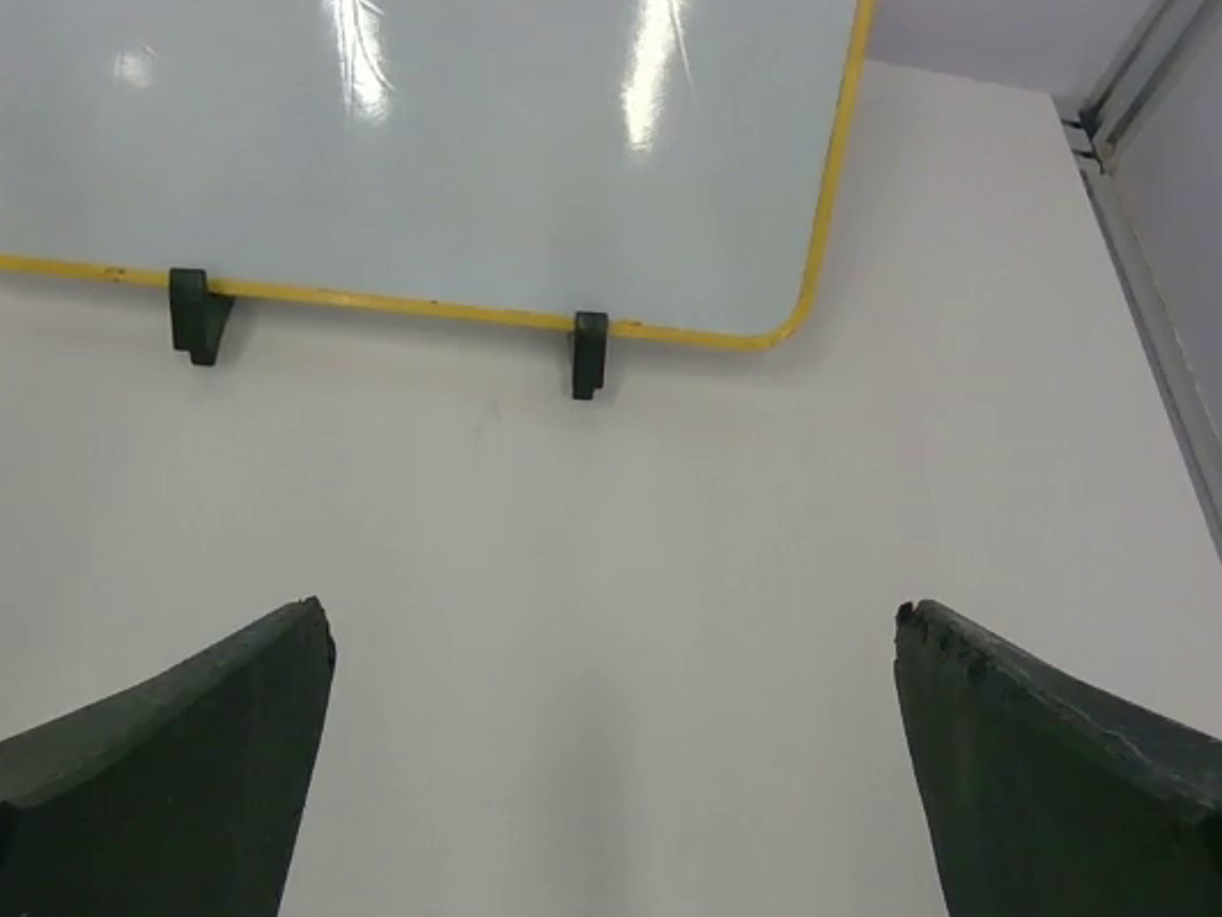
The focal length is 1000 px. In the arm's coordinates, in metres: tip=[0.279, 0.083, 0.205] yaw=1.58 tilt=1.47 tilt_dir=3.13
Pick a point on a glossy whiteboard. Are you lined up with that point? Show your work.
Glossy whiteboard: at (506, 136)
Spot straight below the gripper: (506, 899)
Gap right in the image ≈ -0.023 m
Gap up in the image ≈ 0.255 m
Image right, in the arm's axes = (cos(yaw), sin(yaw)) = (cos(1.58), sin(1.58)) = (-0.009, 1.000)
Image up, in the arm's axes = (-sin(yaw), cos(yaw)) = (-1.000, -0.009)
Move = gap right × image right + gap up × image up = -0.023 × (-0.009, 1.000) + 0.255 × (-1.000, -0.009) = (-0.255, -0.025) m
Goal = tip + move = (0.279, 0.083) + (-0.255, -0.025) = (0.024, 0.058) m
Length of the move = √((-0.255)² + (-0.025)²) = 0.256 m
Lined up (within 0.02 m)? 0.256 ≥ 0.02, so no
